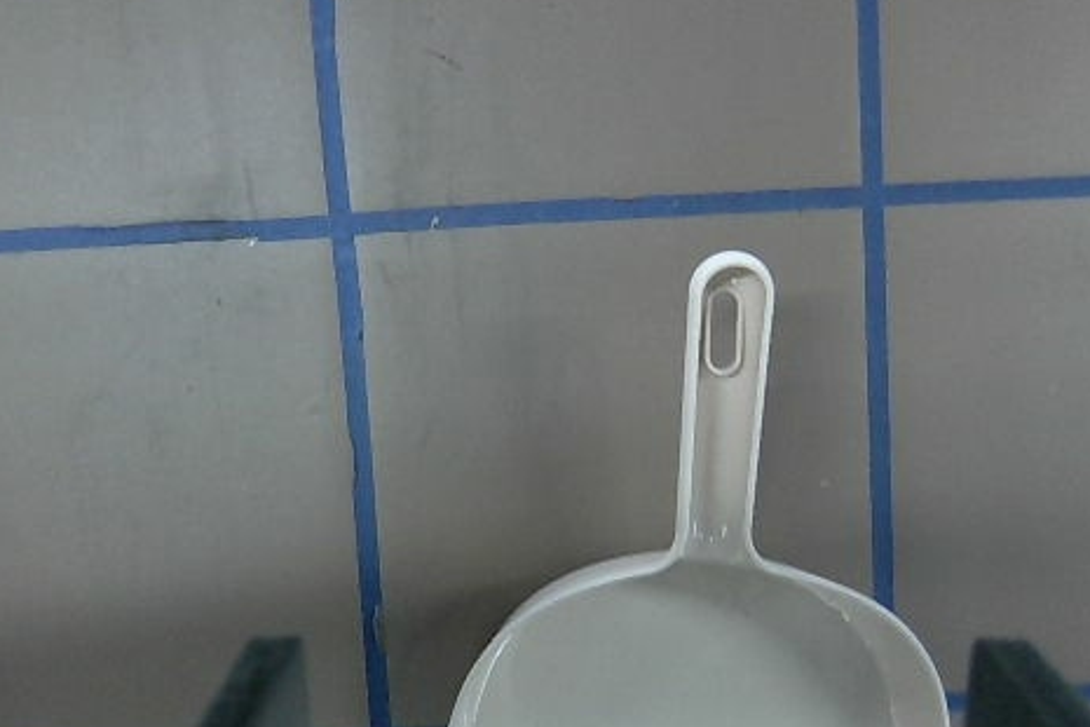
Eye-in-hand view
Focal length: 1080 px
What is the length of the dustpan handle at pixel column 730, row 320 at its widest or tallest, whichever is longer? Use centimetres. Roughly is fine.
13 centimetres
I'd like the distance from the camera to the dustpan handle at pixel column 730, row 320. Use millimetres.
484 millimetres
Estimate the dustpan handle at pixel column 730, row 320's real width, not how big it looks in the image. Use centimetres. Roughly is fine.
3 centimetres
